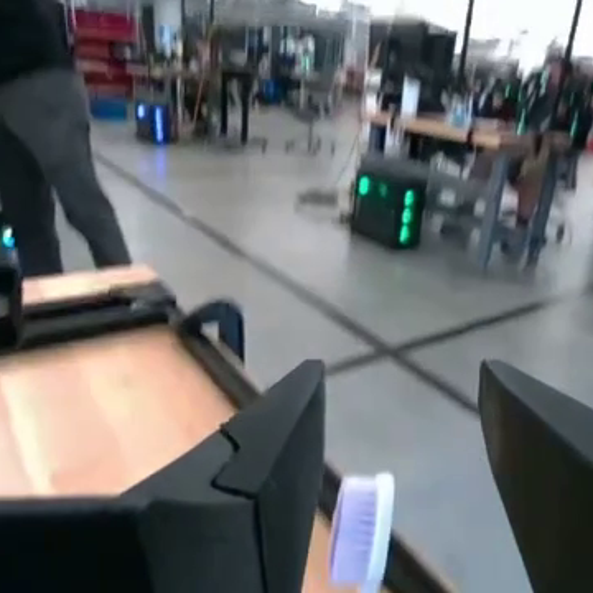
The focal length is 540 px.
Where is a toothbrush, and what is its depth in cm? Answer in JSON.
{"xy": [363, 521], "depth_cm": 15.3}
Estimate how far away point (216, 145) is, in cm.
640.2
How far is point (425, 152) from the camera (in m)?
3.70
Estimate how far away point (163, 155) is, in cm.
568.2
